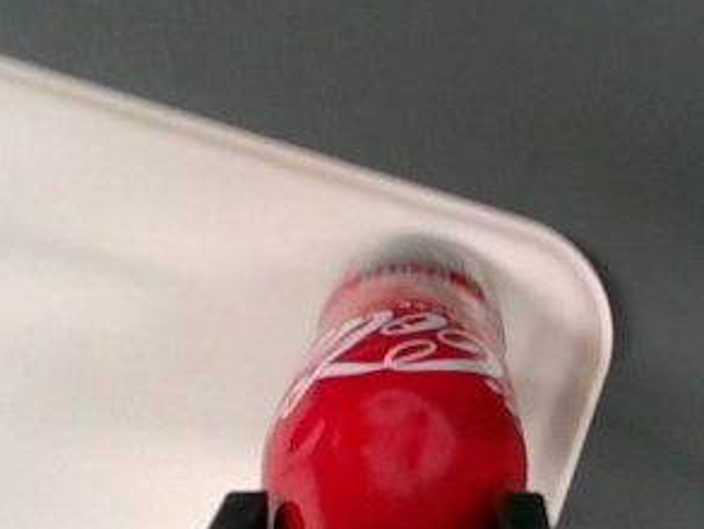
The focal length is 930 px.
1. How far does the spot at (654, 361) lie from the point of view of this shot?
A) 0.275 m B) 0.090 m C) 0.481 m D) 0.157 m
A
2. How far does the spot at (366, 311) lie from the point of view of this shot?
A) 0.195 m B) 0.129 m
A
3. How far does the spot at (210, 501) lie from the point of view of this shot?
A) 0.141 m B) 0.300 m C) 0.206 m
B
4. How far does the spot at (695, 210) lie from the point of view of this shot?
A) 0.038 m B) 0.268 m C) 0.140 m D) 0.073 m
B
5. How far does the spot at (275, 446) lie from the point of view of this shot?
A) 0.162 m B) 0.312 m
A
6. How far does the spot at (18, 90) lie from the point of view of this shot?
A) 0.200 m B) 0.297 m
B
